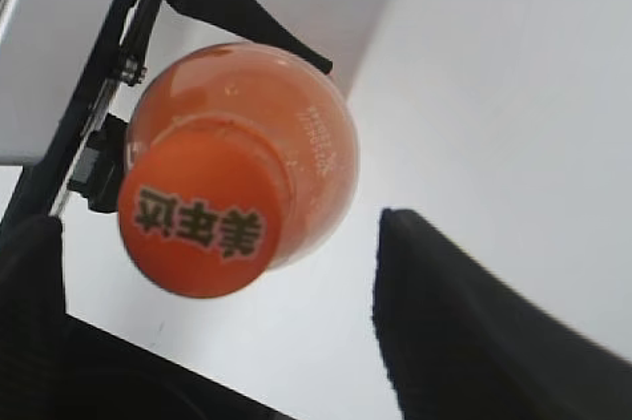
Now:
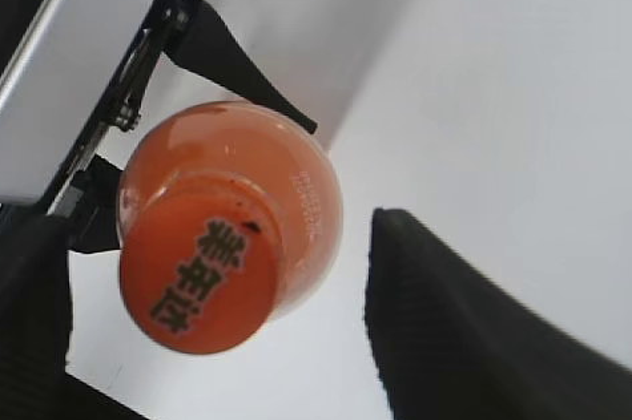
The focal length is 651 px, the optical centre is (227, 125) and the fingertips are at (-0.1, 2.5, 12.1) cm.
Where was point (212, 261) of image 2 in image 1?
[213, 206]
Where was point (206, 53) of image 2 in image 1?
out of view
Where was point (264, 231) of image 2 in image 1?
[267, 171]
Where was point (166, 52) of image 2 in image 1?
[167, 0]
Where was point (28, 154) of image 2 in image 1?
[26, 112]
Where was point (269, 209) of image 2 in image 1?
[273, 147]
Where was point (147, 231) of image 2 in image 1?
[146, 181]
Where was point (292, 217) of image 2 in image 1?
[299, 154]
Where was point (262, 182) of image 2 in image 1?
[265, 121]
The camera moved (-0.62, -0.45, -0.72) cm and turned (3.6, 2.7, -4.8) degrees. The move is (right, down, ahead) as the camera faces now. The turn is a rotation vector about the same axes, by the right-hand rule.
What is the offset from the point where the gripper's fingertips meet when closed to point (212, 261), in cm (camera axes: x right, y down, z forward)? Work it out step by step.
Same point in image 1: (213, 206)
Lens distortion: small
Corrected for the turn = (213, 206) rotated by (-3.6, -2.7, 4.8) degrees = (173, 245)
Parallax in x = 173 - 212 = -39 px
Pixels from centre = 173 - 227 = -54 px
Depth = (focal length · move right - pixels from centre · move ahead) / parallax = (651 · (-0.62) - (-54) · (-0.72)) / (-39) = (-403.62 - 38.88) / (-39) = -442.5 / (-39) = 11.3 cm
Right of the camera = (x - centre x) · depth / focal length = (212 - 227) · 11.3 / 651 = -0.3 cm
Down from the camera = (y - centre y) · depth / focal length = (261 - 125) · 11.3 / 651 = 2.4 cm
Offset = (right, down, depth) - fingertips = (-0.3, 2.4, 11.3) - (-0.1, 2.5, 12.1) = (-0.2, -0.1, -0.8) cm
Between the fingers? yes
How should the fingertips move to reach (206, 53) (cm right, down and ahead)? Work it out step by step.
Same point in image 1: out of view, so can't triangulate
Depth by eye ≈ 23.3 cm
Right of the camera = (x - centre x) · depth / focal length = (206 - 227) · 23.3 / 651 = -0.8 cm
Down from the camera = (y - centre y) · depth / focal length = (53 - 125) · 23.3 / 651 = -2.6 cm
Offset = (right, down, depth) - fingertips = (-0.8, -2.6, 23.3) - (-0.1, 2.5, 12.1) = (-0.7, -5.1, 11.2) cm
Between the fingers? no
